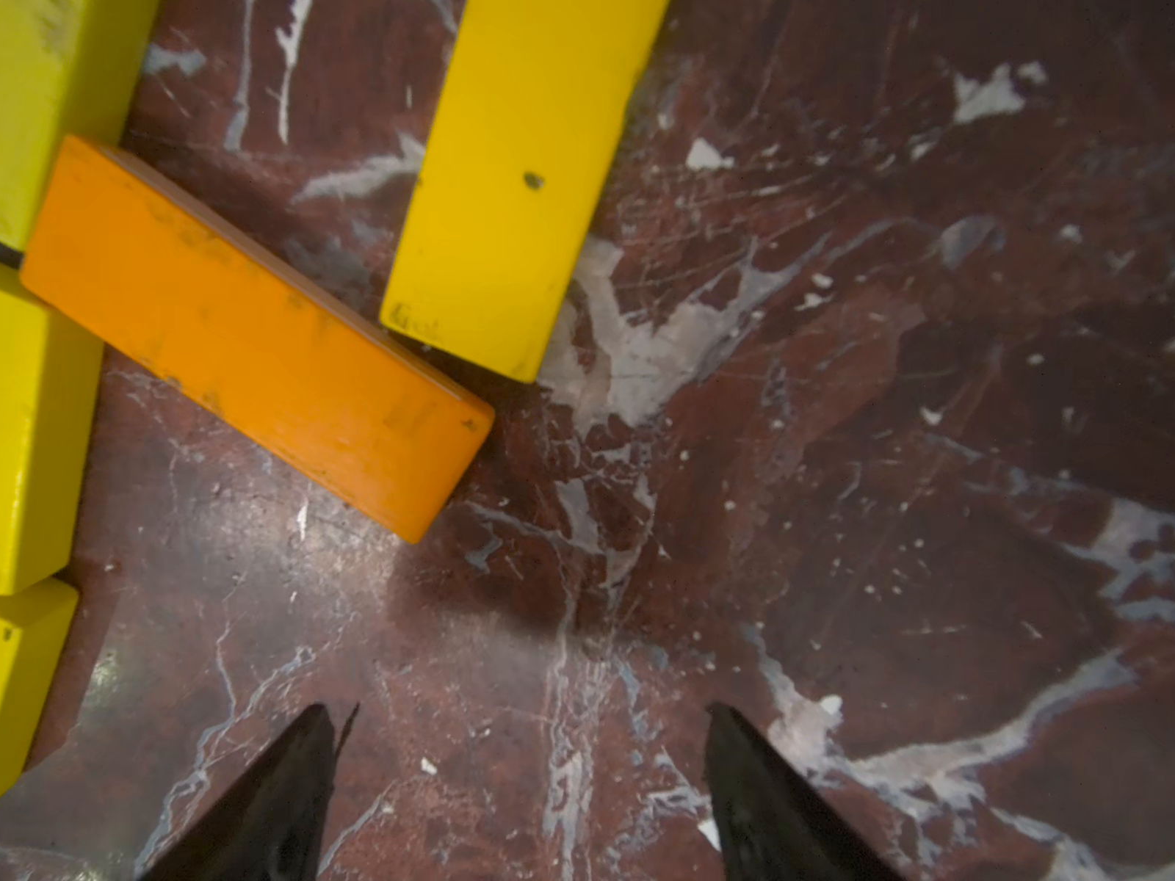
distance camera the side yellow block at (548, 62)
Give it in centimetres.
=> 7.9
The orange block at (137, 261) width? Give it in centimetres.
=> 3.0
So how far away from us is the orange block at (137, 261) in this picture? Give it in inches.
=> 3.5
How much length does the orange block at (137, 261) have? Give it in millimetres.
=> 87
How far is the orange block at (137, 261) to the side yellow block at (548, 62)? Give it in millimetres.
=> 79
